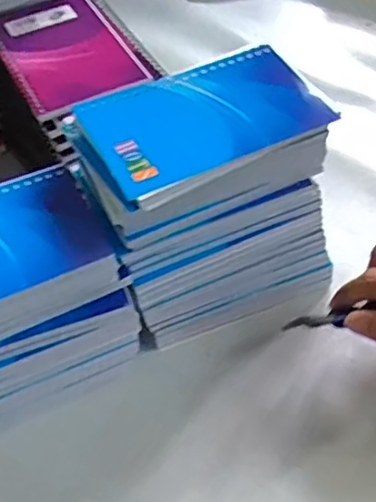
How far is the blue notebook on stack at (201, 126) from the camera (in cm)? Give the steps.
Edges: (93, 164), (301, 78)
Physical size ≈ 12.6 cm
Size in pixels = sqrt((301 - 93)^2 + (164 - 78)^2) = 225 px
Focal length ≈ 630 px
Depth = focal length * physical size / size in pixels = 630 * 12.6 / 225 = 35.3 cm
